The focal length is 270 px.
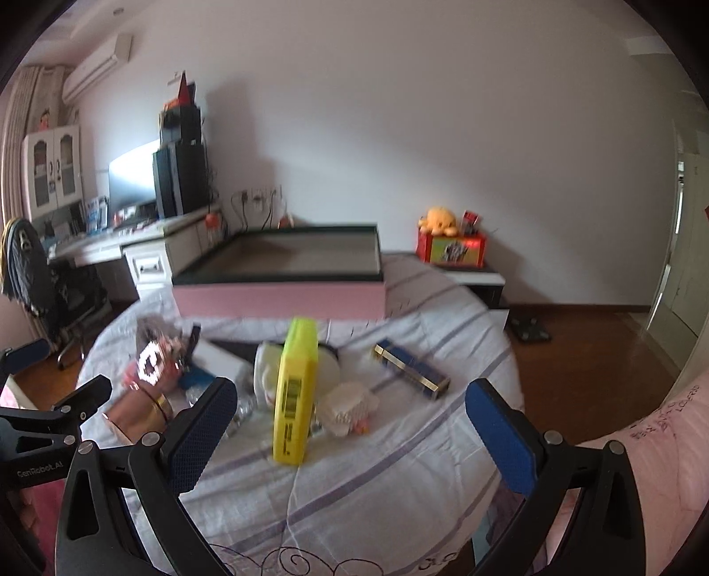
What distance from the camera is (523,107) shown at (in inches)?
39.43

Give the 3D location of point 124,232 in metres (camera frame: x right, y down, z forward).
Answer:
(-1.102, -0.350, 0.971)

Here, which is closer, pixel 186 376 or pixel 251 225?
pixel 186 376

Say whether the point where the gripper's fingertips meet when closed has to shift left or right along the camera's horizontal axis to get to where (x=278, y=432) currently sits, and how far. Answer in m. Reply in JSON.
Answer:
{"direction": "left", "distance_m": 0.048}

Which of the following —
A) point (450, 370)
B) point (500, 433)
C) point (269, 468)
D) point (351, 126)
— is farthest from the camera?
point (351, 126)

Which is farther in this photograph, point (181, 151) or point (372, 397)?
point (181, 151)

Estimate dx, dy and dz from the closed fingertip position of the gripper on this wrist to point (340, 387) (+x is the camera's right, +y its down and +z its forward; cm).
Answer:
(-0.7, 2.5, 6.5)

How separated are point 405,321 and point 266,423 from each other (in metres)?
0.190

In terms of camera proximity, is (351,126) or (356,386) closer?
(356,386)

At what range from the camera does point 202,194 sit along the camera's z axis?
3.991 ft

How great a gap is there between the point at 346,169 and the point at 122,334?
1272mm

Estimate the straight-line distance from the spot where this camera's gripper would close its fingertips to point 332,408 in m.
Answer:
0.062

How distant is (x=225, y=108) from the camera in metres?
1.110

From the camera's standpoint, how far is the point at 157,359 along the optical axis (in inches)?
7.93

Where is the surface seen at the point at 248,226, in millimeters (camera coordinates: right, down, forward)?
(-567, -433, 1426)

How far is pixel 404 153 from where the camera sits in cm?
122.3

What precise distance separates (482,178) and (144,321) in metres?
1.547

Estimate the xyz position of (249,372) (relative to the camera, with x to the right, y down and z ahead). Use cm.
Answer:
(-8.1, 5.7, 20.8)

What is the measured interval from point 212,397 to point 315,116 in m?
1.453

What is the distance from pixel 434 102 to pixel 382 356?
1.422m

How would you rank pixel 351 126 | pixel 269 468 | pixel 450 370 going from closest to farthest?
pixel 269 468, pixel 450 370, pixel 351 126

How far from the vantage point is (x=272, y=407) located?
19.8 cm

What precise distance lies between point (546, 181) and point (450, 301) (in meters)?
1.524

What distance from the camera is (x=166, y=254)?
95.3 cm

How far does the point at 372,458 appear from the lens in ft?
0.529

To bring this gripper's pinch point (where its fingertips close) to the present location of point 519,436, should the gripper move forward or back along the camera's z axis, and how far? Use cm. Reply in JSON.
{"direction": "back", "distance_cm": 6.5}

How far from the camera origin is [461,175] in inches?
49.09
